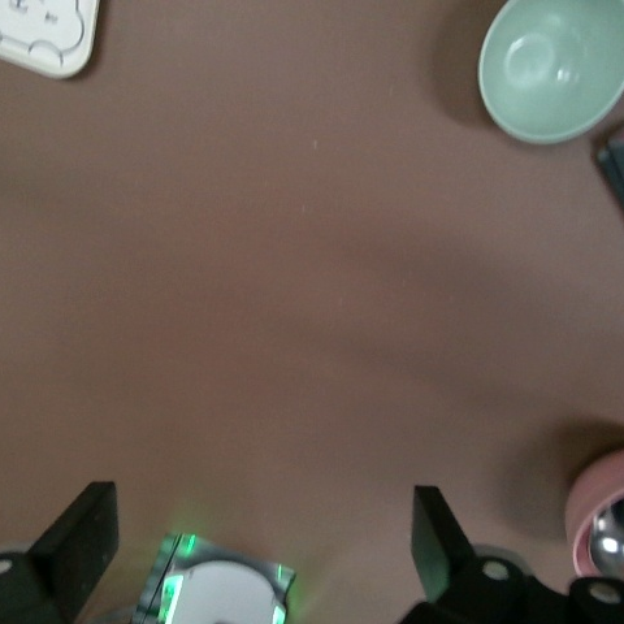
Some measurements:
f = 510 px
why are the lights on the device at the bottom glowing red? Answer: they're glowing green, not red
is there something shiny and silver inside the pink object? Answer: yes, there is
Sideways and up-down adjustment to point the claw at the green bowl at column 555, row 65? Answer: Shift it 23.4 cm right and 24.3 cm up.
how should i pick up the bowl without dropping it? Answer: grip it gently by the rim and keep it level as you lift.
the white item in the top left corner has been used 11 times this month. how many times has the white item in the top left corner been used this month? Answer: it has been used 11 times this month.
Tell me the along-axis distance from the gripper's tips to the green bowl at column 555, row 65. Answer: I'd say 29.7 cm.
